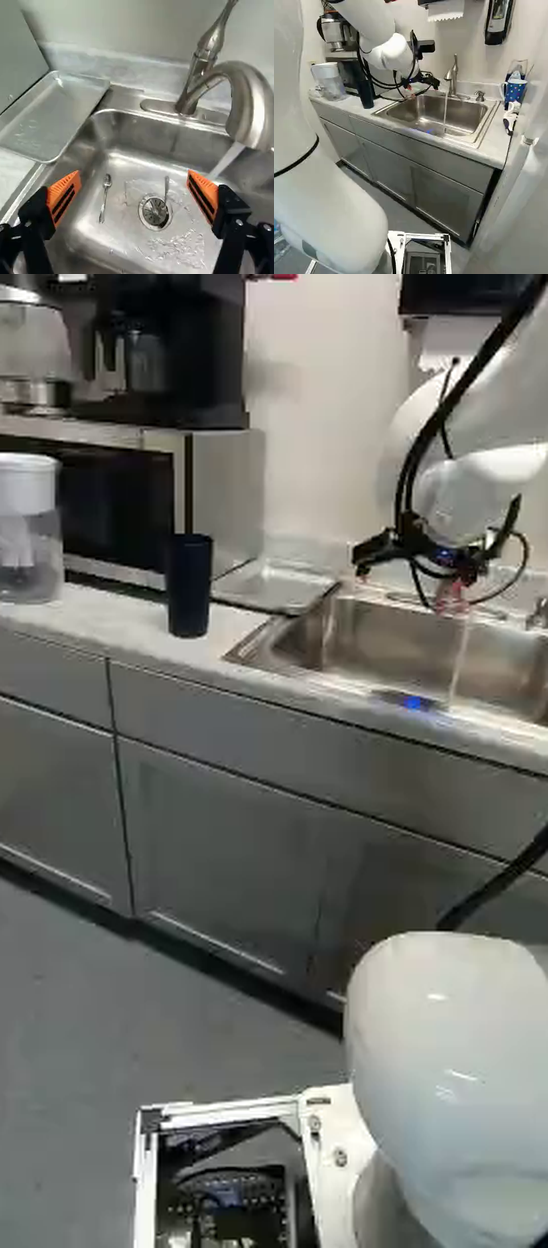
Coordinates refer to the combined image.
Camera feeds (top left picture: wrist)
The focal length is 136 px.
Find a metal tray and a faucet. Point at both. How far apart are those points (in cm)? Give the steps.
Metal tray: at (50, 117), depth ≈ 39.5 cm
Faucet: at (255, 108), depth ≈ 14.2 cm
Difference across the image ≈ 37.1 cm
Depth difference = 39.5 − 14.2 = 25.3 cm
Straight-line distance = √(difference across the image² + depth difference²) = √(37.1² + 25.3²) = 44.9 cm
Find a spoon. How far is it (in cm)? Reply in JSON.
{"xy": [105, 197], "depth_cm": 47.8}
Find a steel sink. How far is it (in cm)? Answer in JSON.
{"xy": [109, 245], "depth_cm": 40.8}
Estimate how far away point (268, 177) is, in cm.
33.8
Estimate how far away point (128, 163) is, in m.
0.533
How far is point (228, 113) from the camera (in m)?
0.398
